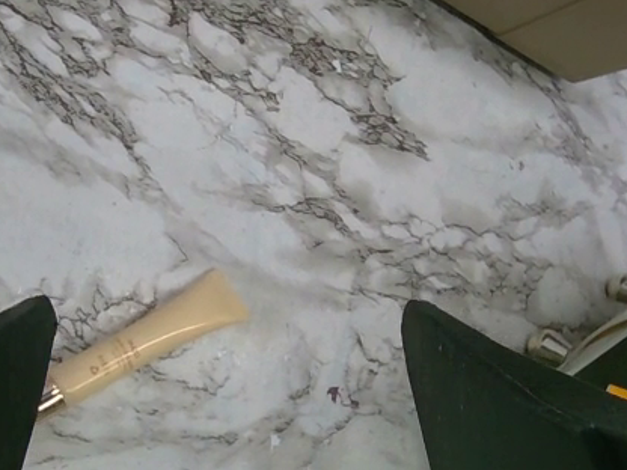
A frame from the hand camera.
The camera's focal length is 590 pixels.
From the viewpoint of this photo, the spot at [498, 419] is 96mm away.
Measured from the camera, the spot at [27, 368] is 127mm away.
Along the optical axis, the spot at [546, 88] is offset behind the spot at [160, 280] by 223mm.
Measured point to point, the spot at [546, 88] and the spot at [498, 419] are 466mm apart.
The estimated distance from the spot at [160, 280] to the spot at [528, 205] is 309mm.
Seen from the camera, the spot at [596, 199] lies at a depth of 535mm.
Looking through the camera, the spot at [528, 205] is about 473mm away.
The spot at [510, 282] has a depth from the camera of 449mm.
